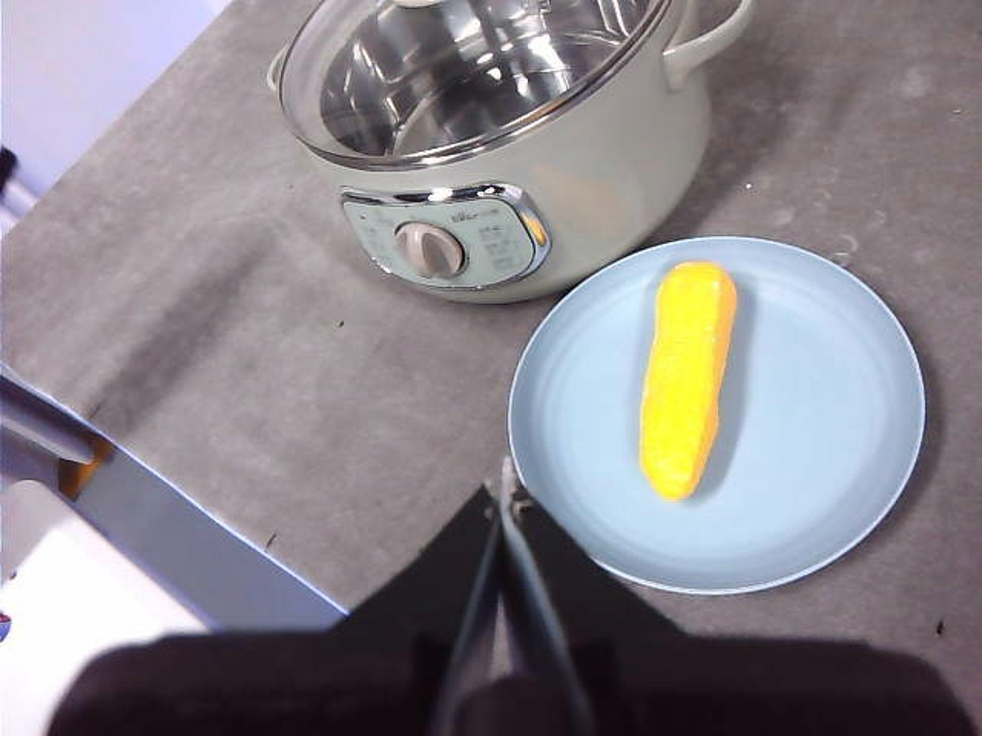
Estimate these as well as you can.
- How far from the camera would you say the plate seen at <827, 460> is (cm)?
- ~33.0 cm.
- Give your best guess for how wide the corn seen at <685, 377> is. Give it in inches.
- ~1.5 in.
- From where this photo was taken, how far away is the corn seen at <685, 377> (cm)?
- ~34.0 cm.
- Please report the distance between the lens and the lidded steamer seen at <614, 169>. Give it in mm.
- ~364 mm.
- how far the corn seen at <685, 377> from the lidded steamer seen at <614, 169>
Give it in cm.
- ~11.6 cm.
